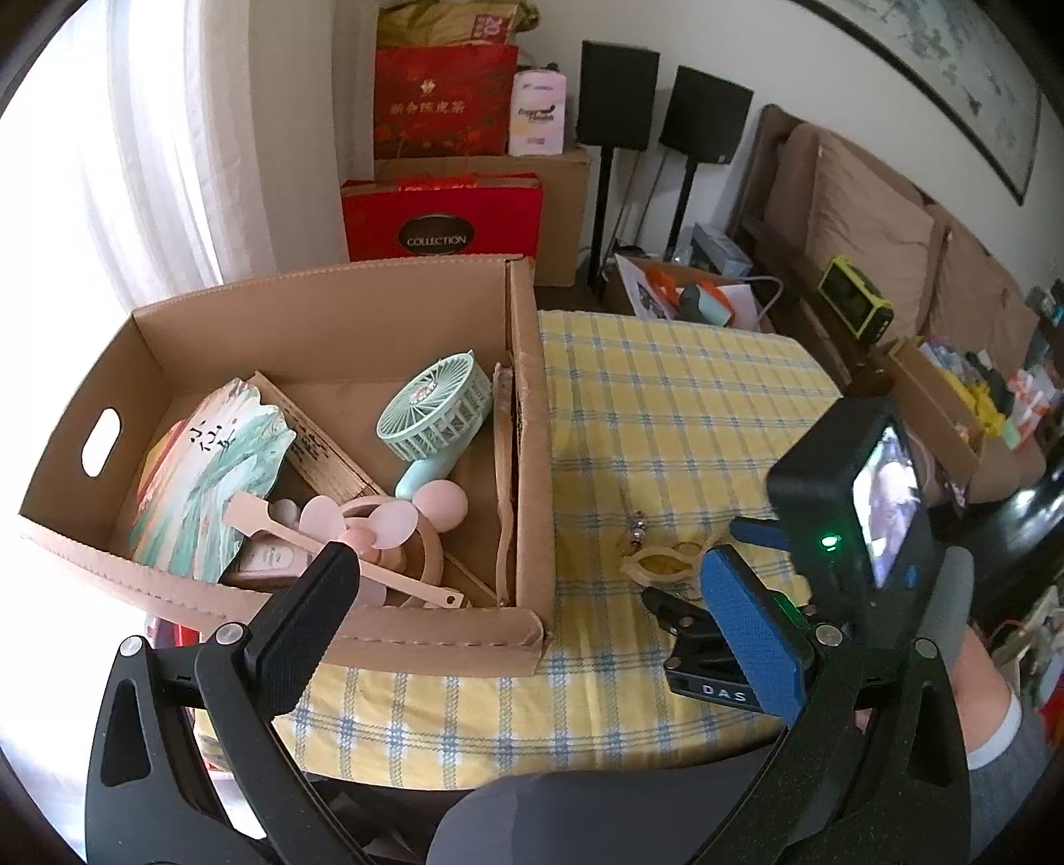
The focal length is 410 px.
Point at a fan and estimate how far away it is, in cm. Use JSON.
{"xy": [430, 422], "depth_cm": 24.2}
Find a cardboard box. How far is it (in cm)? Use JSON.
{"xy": [338, 337], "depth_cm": 29.9}
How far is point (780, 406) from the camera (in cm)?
36.3
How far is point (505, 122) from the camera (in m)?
0.585
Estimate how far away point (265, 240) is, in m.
0.302
